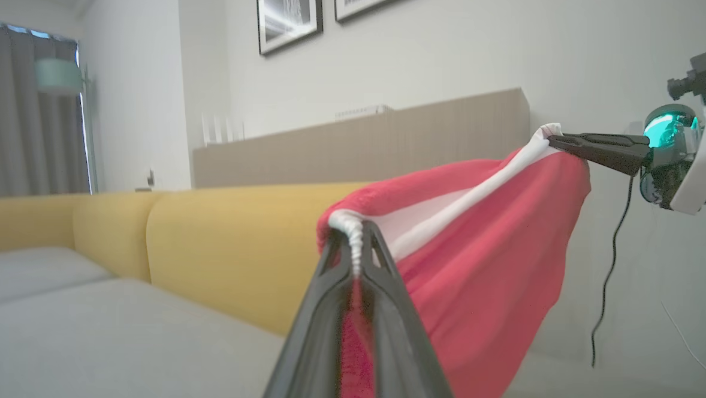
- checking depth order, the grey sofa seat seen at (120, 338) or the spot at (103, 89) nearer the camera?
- The grey sofa seat seen at (120, 338)
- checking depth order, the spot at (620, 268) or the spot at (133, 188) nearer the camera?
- The spot at (620, 268)
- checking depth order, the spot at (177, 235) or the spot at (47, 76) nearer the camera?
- The spot at (177, 235)
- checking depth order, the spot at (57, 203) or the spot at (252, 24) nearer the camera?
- The spot at (252, 24)
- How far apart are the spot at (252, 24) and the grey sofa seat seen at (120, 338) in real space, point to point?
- 1.55 metres
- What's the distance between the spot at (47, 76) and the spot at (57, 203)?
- 0.98 metres
